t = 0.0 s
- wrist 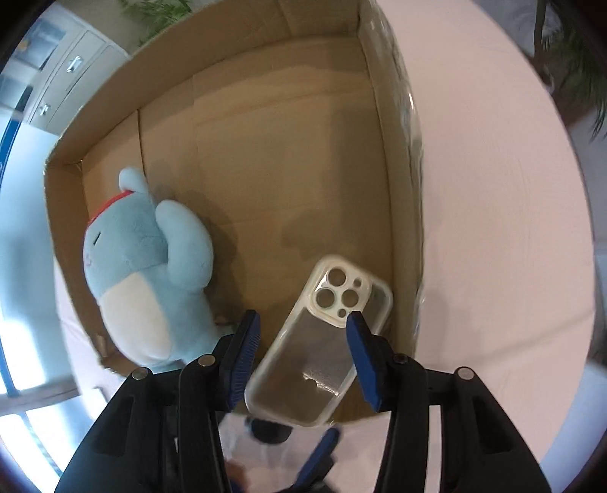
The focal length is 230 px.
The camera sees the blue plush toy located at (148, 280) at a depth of 153 mm.
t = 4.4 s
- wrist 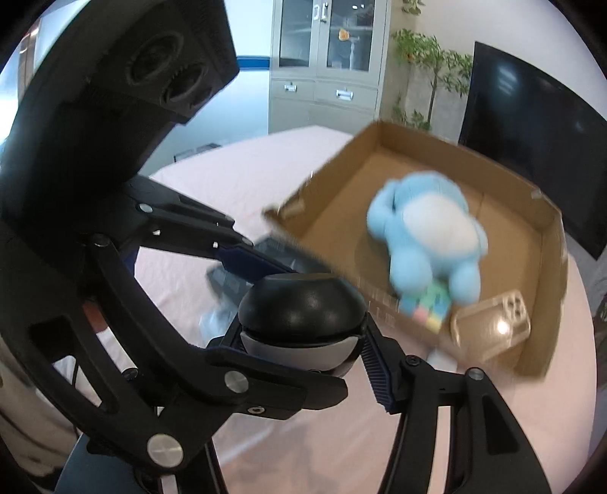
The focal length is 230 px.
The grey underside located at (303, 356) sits 86 mm from the camera.
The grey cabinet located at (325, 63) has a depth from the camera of 1009 mm.
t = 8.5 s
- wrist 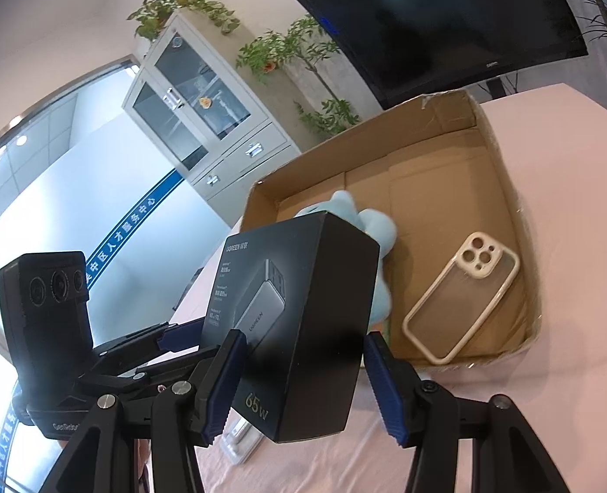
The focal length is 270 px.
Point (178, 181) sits 1639 mm from the camera.
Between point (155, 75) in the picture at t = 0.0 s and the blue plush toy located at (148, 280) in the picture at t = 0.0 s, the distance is 198 mm.
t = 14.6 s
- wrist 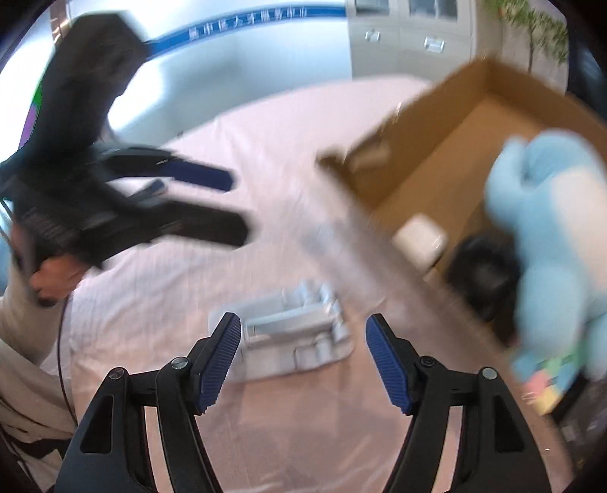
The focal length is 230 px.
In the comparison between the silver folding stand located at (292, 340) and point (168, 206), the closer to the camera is point (168, 206).
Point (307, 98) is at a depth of 545 mm.
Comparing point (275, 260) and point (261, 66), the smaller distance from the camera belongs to point (275, 260).
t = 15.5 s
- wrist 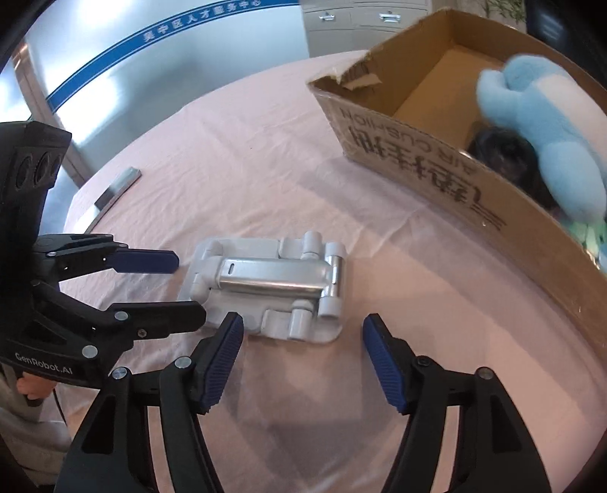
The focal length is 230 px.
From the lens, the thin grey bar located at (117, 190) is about 260 mm away.
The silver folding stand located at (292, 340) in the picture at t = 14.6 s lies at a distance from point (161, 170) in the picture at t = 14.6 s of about 153 mm.
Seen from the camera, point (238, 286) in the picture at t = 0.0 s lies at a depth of 224 mm.
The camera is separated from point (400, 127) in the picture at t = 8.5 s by 359 mm.
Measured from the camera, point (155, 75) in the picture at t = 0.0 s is 149 mm away.
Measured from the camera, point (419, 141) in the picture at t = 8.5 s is 370 mm away.
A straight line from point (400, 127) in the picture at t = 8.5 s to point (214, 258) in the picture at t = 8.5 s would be 810 mm long.
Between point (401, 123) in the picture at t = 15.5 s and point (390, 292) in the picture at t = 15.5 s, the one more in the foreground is point (401, 123) in the picture at t = 15.5 s.
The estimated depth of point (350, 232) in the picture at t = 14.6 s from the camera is 225 mm.
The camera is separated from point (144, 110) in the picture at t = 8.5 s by 1317 mm.
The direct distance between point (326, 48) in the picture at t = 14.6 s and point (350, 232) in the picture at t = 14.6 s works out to 1523 mm.
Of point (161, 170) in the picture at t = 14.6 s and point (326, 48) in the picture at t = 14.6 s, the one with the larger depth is point (326, 48) in the picture at t = 14.6 s.
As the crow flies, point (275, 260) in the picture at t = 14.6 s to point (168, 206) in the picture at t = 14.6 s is 138 mm.
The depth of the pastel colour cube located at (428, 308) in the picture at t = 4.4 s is 214 mm.
